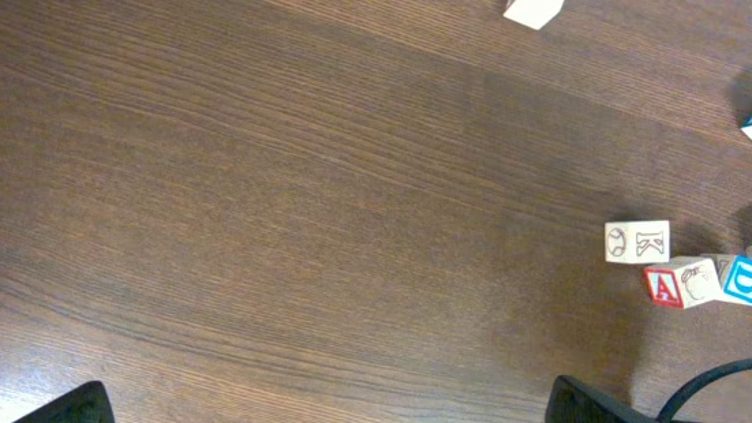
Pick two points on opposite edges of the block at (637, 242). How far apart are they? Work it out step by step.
Actual size ≈ 2.9 cm
Edge pixels: (637, 221), (637, 262)
Size in pixels = 262 − 221 = 41 px
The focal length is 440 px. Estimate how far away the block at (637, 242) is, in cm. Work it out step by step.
Distance = focal length × actual size / size in pixels = 440 × 2.9 / 41 = 31.1 cm
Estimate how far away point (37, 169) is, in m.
0.319
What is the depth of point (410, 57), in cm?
33.4
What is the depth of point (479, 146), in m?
0.338
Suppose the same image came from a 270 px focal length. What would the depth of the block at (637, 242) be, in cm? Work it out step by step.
Distance = focal length × actual size / size in pixels = 270 × 2.9 / 41 = 19.1 cm
